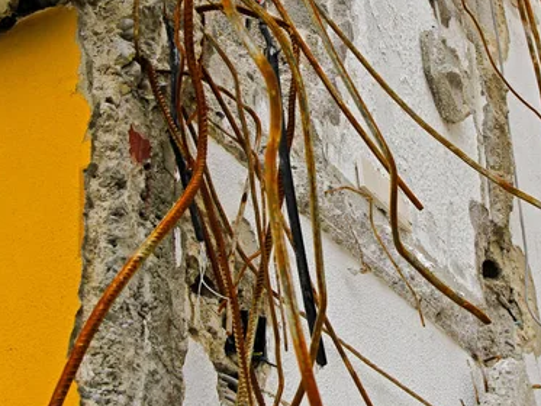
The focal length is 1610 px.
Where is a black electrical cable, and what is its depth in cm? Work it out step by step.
Pixel: (292, 206)
Opposite edges: (263, 23), (318, 363)
Size in pixels = √((318 - 263)² + (363 - 23)²) = 344 px
Actual size ≈ 71.3 cm
Distance from the camera = focal length · actual size / size in pixels = 1610 · 71.3 / 344 = 333.7 cm
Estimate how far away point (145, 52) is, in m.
3.500
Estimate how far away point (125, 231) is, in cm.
329.2
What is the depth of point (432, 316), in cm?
449.3
